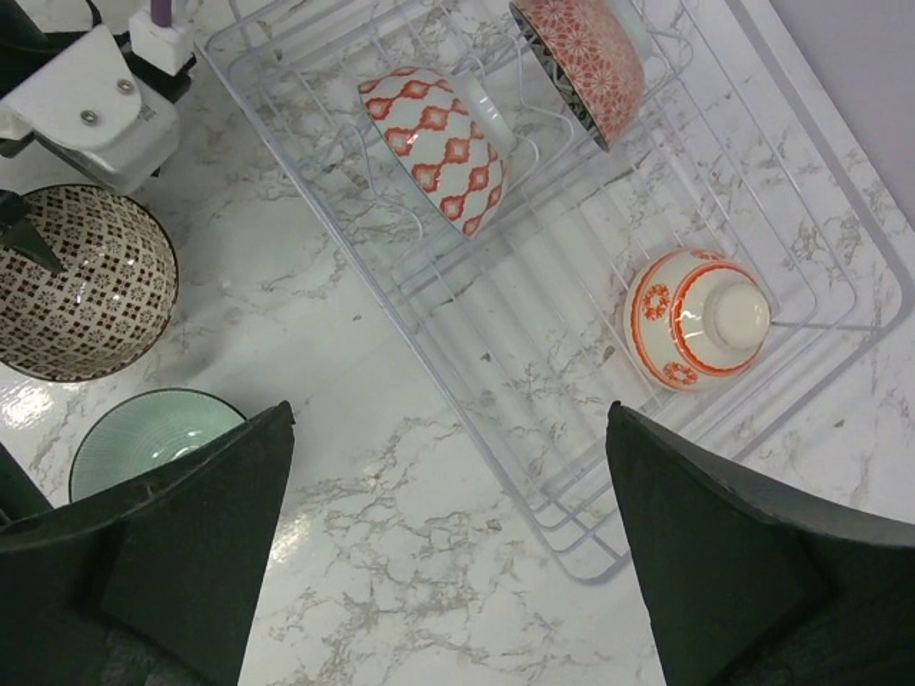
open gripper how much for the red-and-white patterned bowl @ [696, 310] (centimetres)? 9.5
